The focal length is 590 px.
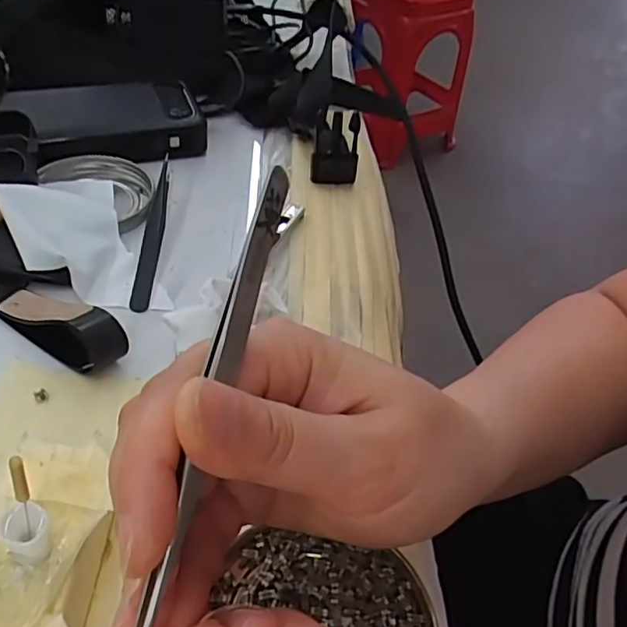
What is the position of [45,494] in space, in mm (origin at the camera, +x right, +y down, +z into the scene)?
(-91, 61, 184)

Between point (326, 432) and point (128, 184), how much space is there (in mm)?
296

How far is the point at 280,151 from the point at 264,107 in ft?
0.146

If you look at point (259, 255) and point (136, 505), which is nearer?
point (136, 505)

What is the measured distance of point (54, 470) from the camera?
0.191 m

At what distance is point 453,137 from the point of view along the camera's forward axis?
2.290 metres

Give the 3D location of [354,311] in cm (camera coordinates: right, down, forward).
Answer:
(2.0, 0.0, 31.8)

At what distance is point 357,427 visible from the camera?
15.0cm

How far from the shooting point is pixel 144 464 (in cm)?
12.4

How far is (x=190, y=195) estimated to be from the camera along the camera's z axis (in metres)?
0.390

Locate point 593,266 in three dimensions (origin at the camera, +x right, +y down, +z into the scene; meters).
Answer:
(0.857, -0.134, 1.979)

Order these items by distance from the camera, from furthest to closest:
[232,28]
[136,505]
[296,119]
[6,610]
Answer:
[232,28] → [296,119] → [6,610] → [136,505]

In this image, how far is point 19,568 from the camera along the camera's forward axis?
0.536 ft

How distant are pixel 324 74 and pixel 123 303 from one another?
0.898 ft

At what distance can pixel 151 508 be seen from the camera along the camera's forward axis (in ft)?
0.394

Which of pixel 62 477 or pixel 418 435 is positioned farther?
pixel 62 477

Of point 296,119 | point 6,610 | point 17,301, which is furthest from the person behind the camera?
point 296,119

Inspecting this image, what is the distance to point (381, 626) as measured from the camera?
0.196 meters

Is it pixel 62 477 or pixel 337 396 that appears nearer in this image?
pixel 337 396

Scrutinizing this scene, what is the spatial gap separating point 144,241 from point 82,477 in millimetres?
179

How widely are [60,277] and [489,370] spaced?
0.219 meters

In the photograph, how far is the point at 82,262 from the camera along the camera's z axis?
0.993ft

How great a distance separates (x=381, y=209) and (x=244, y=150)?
115 millimetres
